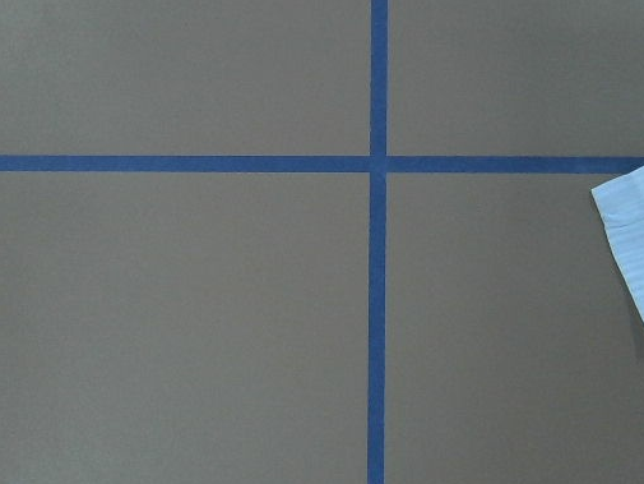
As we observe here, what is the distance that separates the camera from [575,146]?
354 mm

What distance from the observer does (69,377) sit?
1.169 ft

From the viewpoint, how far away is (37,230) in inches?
14.11

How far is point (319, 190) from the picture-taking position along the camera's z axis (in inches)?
14.01

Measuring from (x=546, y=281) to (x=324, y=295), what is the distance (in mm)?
131

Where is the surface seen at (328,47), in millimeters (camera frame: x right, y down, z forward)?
(4, -116, 357)

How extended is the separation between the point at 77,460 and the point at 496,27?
1.189 ft

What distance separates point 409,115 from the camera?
0.356m

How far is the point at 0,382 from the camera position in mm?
357

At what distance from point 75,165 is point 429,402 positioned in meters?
0.257

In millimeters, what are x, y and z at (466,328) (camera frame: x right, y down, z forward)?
(85, 51, 353)

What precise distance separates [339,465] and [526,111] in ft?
0.777

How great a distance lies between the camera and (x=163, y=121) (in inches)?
14.10

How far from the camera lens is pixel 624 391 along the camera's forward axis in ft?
1.151

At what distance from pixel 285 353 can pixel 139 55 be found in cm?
20.1

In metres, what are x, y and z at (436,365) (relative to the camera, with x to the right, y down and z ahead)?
(0.068, 0.073, 0.353)

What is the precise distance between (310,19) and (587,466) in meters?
0.311

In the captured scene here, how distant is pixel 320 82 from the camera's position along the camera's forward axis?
357mm
